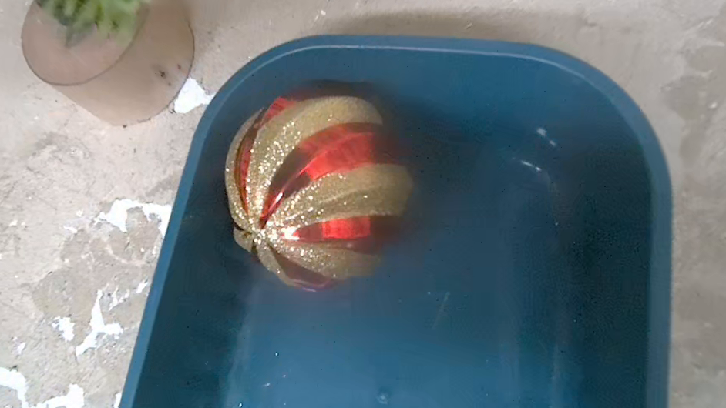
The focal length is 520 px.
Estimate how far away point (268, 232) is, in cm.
18.5
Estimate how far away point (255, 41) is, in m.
0.29
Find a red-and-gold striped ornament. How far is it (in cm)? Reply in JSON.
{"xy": [318, 182], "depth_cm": 18.1}
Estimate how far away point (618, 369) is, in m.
0.17
